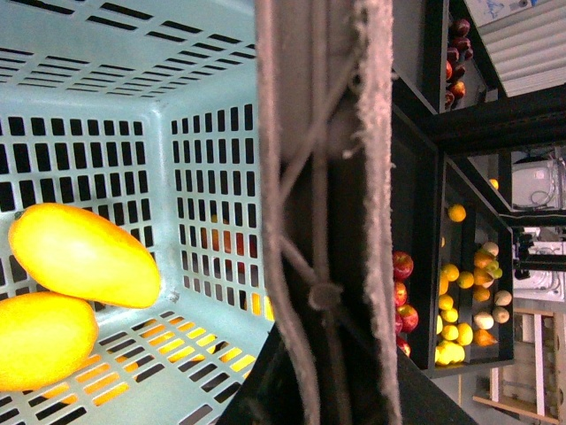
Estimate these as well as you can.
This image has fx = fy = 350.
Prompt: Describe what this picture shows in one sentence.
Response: A dark, blurry bar-like object crosses the middle of the view, with a pale perforated plastic basket holding two yellow fruits on the left and dark trays of assorted fruit on the right.

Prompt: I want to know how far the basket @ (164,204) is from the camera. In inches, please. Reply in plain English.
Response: Approximately 13.3 inches.

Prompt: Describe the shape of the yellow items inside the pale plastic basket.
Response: They are rounded and elongated, like ovals.

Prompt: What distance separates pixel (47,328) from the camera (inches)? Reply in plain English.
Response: Depth: 8.9 inches.

